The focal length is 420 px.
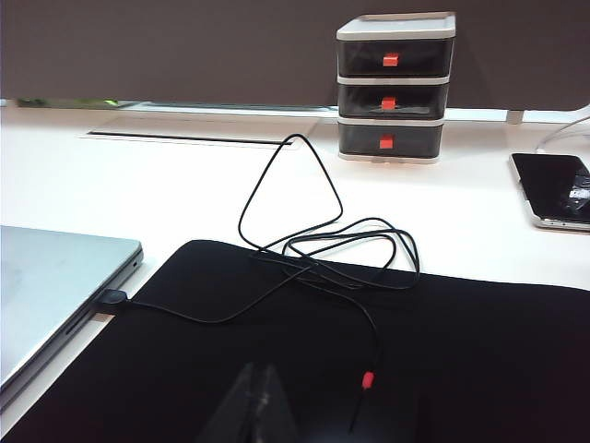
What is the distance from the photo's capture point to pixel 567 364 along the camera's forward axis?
26.0cm

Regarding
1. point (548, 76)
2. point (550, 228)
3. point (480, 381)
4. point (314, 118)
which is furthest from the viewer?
point (314, 118)

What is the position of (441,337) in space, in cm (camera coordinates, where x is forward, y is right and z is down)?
(28.4, 9.5, 7.9)

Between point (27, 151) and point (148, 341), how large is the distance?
1.730 feet

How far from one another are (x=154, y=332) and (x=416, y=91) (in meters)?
0.387

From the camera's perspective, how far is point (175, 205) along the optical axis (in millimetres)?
482

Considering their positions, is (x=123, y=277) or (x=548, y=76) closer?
(x=123, y=277)

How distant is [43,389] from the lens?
0.269 m

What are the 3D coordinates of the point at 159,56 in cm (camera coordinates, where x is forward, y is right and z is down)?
(75.2, -25.2, -29.1)

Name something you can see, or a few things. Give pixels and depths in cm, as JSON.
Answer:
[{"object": "black mat", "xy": [478, 360], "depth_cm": 26.6}]

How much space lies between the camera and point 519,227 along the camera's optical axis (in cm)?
40.0

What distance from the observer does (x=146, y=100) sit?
81.2 cm

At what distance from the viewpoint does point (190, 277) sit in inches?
14.02

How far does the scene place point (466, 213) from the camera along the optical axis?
42.8 cm

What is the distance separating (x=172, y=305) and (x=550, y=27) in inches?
23.14

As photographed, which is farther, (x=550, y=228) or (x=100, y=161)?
(x=100, y=161)

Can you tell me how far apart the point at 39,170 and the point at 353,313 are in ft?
1.703

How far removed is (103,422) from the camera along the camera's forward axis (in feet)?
0.798
